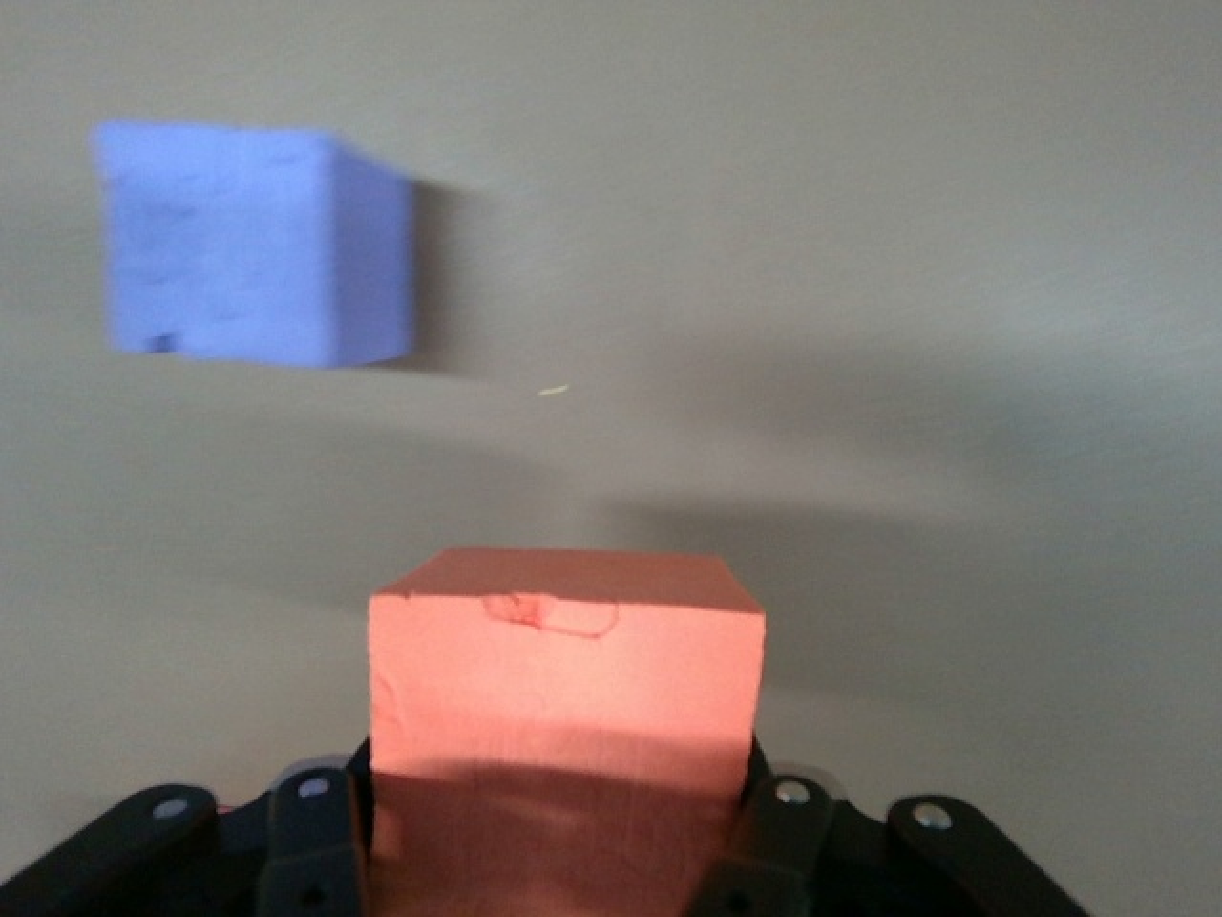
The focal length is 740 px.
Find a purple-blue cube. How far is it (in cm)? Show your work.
Location: (260, 247)
Edge pixels: (110, 240), (409, 250)
Span in pixels = sqrt((409 - 110)**2 + (250 - 240)**2) = 299 px
Physical span ~ 8.2 cm
Distance = focal length * physical span / span in pixels = 740 * 8.2 / 299 = 20.3 cm
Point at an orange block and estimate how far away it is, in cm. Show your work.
Location: (566, 696)
Edge pixels: (371, 732), (751, 732)
Span in pixels = 751 - 371 = 380 px
Physical span ~ 6.2 cm
Distance = focal length * physical span / span in pixels = 740 * 6.2 / 380 = 12.1 cm
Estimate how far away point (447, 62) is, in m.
0.230
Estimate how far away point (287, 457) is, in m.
0.263
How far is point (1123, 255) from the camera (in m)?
0.227
